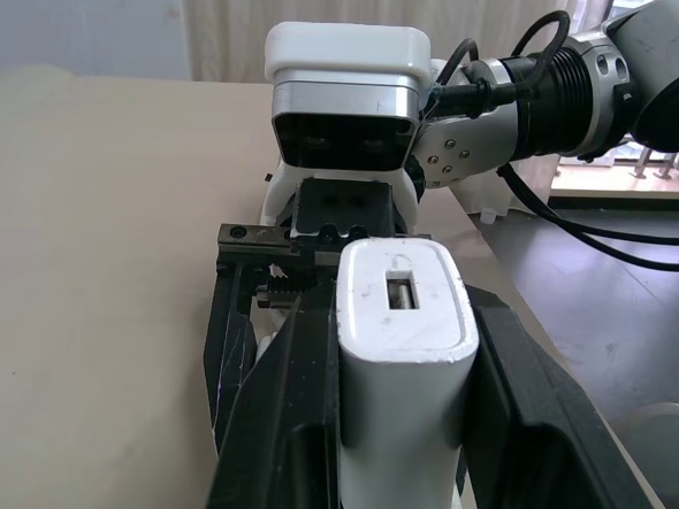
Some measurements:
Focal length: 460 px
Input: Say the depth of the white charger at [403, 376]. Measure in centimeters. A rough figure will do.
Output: It's about 7 cm away.
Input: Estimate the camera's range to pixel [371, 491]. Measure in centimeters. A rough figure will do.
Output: Close to 8 cm.
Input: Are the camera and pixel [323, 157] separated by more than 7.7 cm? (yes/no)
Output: Yes
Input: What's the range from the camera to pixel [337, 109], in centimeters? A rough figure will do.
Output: Maybe 13 cm.
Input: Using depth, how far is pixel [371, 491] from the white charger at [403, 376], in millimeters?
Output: I get 28 mm.
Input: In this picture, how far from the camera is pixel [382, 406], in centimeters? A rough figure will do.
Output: Around 7 cm.
